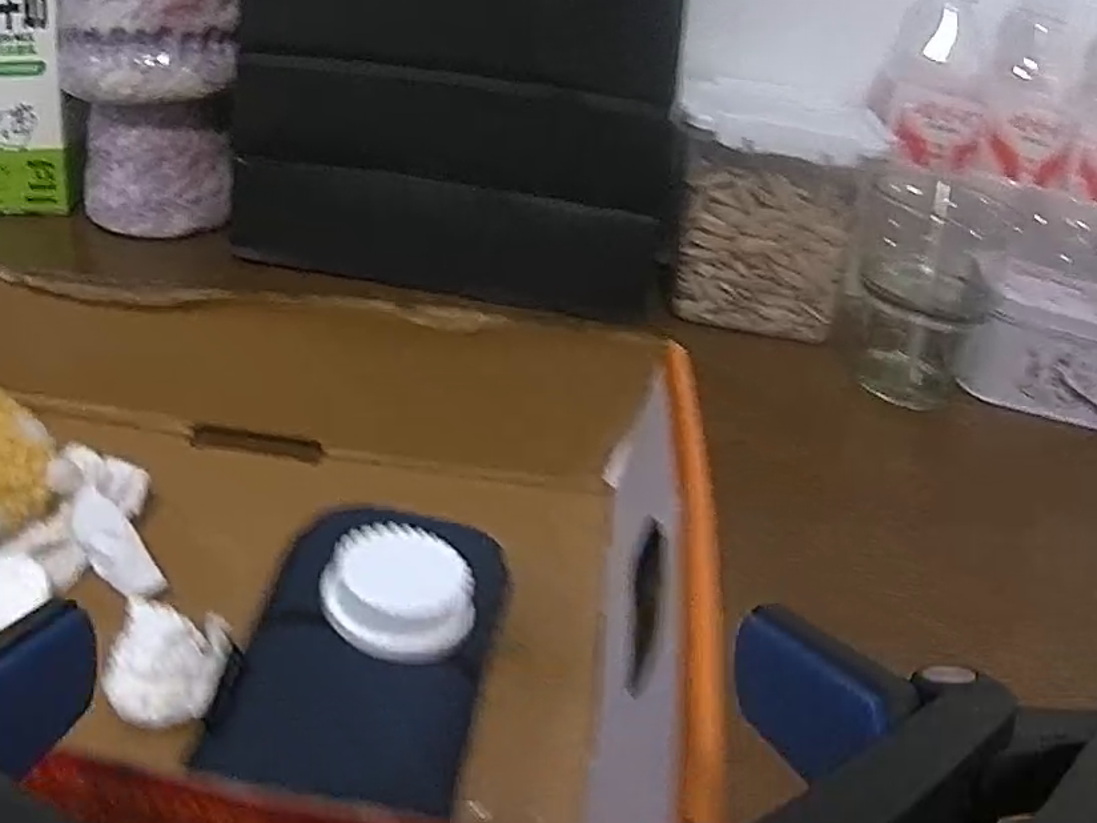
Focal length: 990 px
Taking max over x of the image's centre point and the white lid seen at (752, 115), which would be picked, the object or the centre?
The object.
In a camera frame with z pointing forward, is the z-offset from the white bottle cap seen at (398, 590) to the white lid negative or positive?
Positive.
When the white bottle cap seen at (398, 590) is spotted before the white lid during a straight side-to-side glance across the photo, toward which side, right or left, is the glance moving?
Right.
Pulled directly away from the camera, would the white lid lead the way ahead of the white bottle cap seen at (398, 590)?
Yes.
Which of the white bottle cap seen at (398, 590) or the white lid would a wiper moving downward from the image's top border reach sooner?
The white lid.
